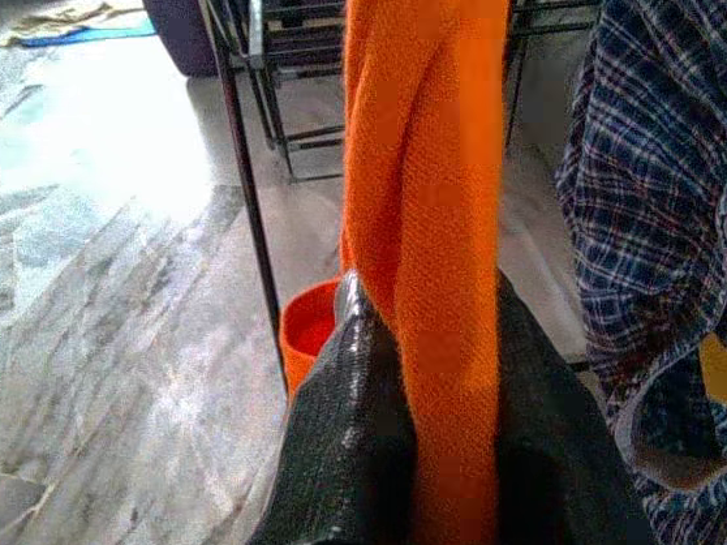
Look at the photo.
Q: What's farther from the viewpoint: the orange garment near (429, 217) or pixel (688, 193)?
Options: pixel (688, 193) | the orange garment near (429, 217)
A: pixel (688, 193)
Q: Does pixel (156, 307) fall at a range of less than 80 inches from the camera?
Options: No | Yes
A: Yes
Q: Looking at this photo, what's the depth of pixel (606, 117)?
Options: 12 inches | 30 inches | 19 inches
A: 12 inches
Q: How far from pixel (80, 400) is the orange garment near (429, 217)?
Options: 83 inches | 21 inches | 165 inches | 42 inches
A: 42 inches
